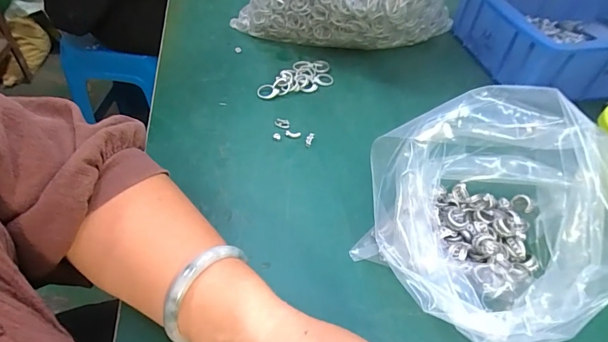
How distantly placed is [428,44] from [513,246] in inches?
13.68

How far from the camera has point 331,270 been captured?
304 millimetres

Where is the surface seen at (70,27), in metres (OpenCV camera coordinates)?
(-0.519, -0.317, 0.799)

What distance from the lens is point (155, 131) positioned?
386 millimetres

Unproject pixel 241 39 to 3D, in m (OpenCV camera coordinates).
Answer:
(-0.089, -0.183, 0.521)

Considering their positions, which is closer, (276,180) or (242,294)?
(242,294)

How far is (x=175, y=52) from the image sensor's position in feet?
1.624

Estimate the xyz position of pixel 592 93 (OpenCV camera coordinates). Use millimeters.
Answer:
(347, -93, 485)

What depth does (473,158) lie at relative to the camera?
12.72 inches

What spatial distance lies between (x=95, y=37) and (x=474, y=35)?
0.826 m

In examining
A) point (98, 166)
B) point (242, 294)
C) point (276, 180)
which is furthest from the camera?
point (276, 180)

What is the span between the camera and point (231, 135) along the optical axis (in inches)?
15.69

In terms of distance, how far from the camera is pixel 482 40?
1.717 feet

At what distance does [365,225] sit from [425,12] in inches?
11.12

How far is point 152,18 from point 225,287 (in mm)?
790

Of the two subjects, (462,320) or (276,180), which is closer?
(462,320)

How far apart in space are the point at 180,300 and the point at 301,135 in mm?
232

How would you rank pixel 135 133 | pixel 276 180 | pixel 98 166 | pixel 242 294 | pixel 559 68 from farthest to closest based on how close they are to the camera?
pixel 559 68
pixel 276 180
pixel 135 133
pixel 98 166
pixel 242 294

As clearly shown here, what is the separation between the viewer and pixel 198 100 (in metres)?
0.433

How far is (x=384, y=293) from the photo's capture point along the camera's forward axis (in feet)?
0.969

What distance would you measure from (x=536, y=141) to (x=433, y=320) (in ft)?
0.472

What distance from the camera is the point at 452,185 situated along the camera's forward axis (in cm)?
35.7

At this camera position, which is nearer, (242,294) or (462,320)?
(242,294)
